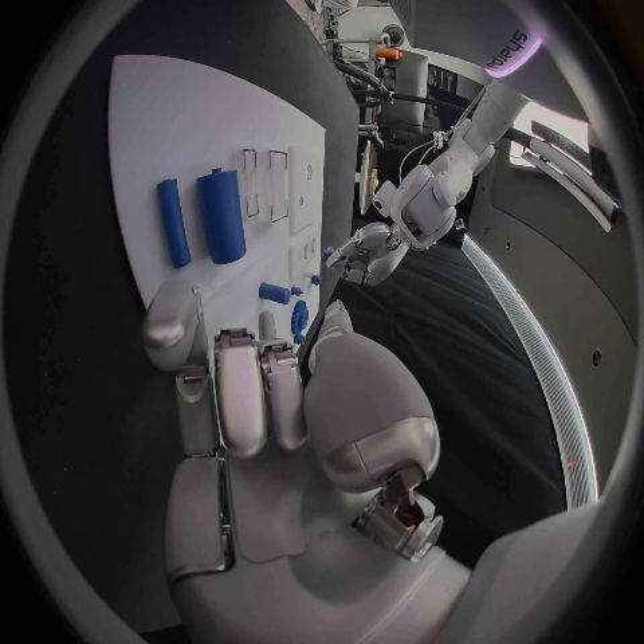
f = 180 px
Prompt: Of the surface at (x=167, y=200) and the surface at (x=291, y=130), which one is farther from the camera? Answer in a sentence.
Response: The surface at (x=291, y=130) is further.

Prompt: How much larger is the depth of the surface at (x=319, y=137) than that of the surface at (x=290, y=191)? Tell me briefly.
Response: 2 inches behind.

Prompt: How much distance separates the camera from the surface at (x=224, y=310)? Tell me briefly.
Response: Looks like 7 inches.

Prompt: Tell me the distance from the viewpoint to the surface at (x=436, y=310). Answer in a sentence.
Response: It's 48 inches away.

